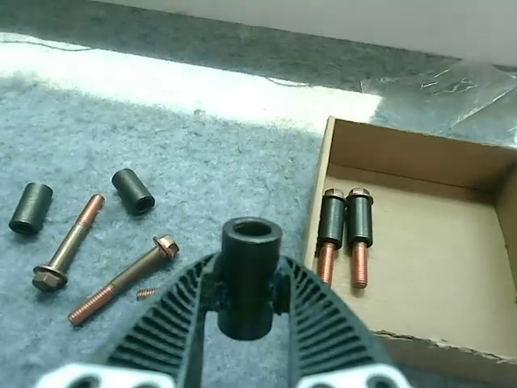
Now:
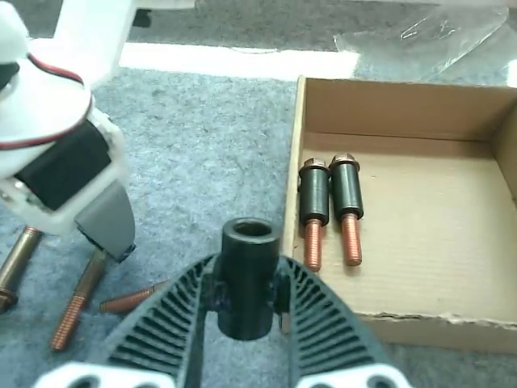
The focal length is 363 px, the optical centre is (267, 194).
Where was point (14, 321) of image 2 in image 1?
[63, 300]
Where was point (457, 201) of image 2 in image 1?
[457, 243]
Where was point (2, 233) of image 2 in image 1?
[56, 221]
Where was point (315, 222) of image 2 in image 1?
[329, 246]
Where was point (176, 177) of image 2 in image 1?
[210, 190]
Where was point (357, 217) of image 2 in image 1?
[366, 246]
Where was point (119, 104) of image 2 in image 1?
[164, 118]
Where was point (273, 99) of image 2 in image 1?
[301, 130]
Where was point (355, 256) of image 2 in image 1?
[362, 280]
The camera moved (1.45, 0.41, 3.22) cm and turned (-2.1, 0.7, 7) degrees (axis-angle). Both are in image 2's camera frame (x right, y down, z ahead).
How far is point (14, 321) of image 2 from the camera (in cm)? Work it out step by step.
In image 1: (63, 300)
Lens distortion: small
With the camera's turn undone = (63, 300) rotated by (2.1, -0.7, -7) degrees = (73, 311)
Shift in x = 73 - 14 = 59 px
Pixels from centre = 73 - 267 = -194 px
Depth = (focal length × move right - pixels from centre × move ahead) / shift = (363 × 1.45 - (-194) × 3.22) / 59 = (526.35 - (-624.68)) / 59 = 1151.03 / 59 = 19.5 cm
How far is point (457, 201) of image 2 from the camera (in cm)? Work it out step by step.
In image 1: (457, 243)
Lens distortion: small
With the camera's turn undone = (457, 243) rotated by (2.1, -0.7, -7) degrees = (455, 206)
Shift in y = 206 - 201 = 5 px, too small to triangulate
Depth ≈ 23.9 cm
